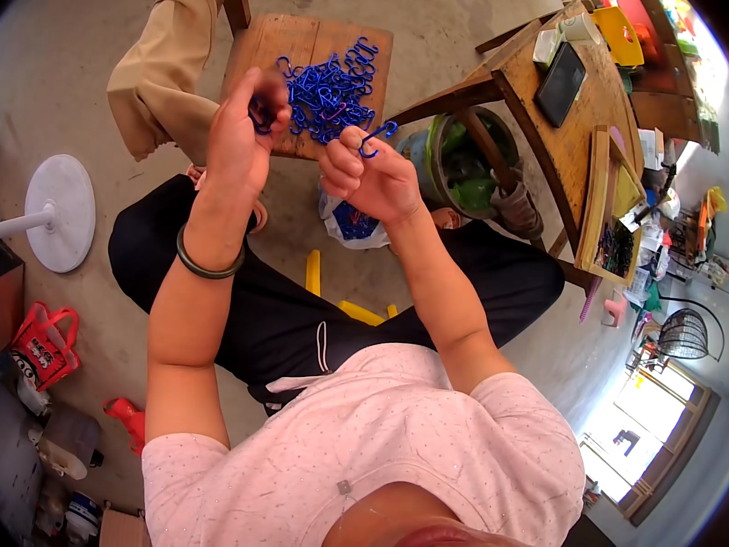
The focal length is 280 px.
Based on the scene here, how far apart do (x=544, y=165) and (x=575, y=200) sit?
0.10 meters

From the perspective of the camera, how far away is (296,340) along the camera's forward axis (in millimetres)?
403

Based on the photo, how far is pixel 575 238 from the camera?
454 millimetres

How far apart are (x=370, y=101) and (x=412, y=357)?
0.44 metres

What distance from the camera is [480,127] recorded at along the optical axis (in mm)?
479

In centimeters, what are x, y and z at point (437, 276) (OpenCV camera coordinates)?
(9.2, 0.4, 34.6)

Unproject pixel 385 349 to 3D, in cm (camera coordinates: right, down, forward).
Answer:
(3.2, 11.2, 40.2)

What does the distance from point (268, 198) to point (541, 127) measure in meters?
0.66

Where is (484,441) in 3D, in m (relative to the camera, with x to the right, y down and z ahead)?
(0.109, 0.150, 0.202)

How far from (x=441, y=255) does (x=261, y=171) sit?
23.2 cm

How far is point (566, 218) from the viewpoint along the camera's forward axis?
448 mm

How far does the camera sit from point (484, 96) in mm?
377

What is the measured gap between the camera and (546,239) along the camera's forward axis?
1.23m

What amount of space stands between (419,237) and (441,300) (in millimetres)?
86

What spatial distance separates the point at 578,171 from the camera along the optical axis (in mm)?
401

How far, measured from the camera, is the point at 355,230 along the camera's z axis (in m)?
0.79

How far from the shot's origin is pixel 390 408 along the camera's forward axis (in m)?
0.23
